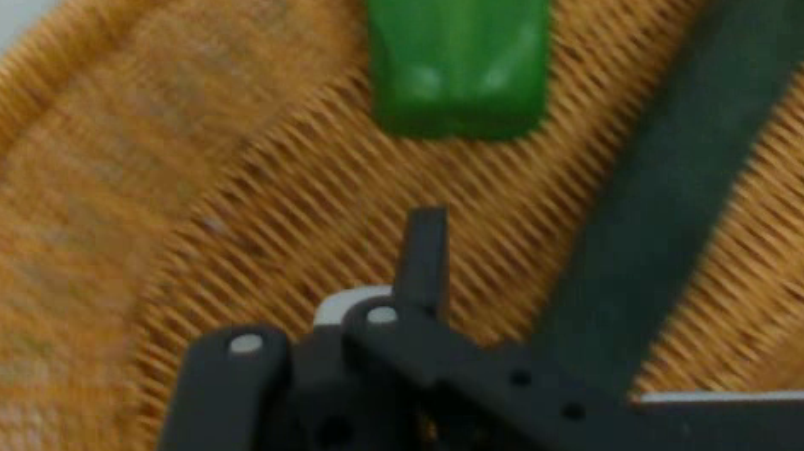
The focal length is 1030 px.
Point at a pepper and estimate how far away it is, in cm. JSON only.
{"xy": [462, 5], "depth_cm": 30.2}
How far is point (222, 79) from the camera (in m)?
0.342
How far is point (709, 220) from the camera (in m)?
0.304
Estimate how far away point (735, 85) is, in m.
0.318
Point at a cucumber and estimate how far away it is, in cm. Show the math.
Pixel: (692, 157)
Opposite edges: (643, 114), (744, 167)
Apparent size = sqrt((744 - 643)**2 + (167 - 114)**2) = 114 px
True size ~ 3.4 cm
Depth = focal length * true size / apparent size = 1030 * 3.4 / 114 = 30.7 cm
